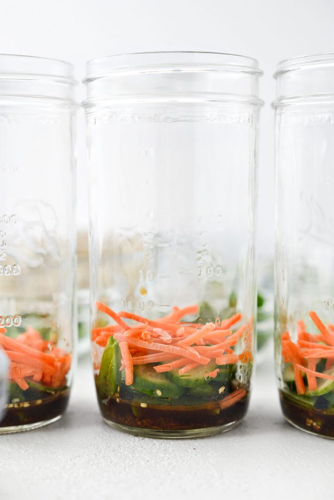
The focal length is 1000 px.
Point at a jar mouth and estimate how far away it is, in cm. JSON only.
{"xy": [169, 64], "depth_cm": 46.8}
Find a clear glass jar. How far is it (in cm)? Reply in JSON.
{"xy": [172, 238], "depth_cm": 47.8}
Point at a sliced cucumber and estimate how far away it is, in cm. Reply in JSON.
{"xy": [108, 369], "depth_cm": 48.3}
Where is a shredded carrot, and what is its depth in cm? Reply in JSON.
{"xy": [162, 348], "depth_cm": 46.9}
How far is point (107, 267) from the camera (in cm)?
48.9
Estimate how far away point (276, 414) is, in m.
0.527
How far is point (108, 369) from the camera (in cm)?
48.3
